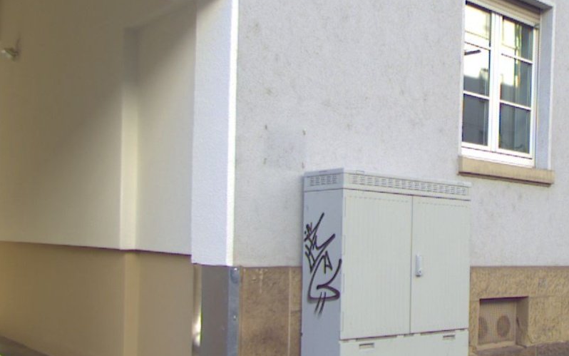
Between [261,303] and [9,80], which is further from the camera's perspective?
[9,80]

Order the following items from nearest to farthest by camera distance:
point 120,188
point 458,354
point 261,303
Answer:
point 261,303
point 458,354
point 120,188

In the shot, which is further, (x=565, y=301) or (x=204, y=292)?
(x=565, y=301)

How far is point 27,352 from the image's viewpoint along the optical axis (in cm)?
825

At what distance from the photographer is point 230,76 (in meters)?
5.29

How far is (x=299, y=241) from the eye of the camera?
219 inches

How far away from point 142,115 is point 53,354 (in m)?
3.02

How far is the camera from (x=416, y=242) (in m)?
5.48

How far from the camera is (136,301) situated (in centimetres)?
660

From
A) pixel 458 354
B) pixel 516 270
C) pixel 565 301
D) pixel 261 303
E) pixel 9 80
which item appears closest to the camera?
pixel 261 303

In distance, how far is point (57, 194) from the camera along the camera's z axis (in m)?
7.94

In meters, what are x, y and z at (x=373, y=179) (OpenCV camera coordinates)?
(0.68, 0.01, 5.29)

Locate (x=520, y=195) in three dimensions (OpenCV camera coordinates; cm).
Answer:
(246, 17, 711)

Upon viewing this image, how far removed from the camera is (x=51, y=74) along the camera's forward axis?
819cm

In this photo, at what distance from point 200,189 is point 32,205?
3847mm

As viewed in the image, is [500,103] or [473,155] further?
[500,103]

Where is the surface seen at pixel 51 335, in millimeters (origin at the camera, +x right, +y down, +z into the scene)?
(-2512, 1684, 8168)

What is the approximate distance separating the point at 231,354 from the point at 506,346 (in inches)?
129

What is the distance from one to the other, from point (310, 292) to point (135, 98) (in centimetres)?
244

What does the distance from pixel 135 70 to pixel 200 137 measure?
148 cm

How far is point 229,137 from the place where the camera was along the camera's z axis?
528 centimetres

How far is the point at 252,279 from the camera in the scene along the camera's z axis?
527 cm

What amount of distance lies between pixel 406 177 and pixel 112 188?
2.75m
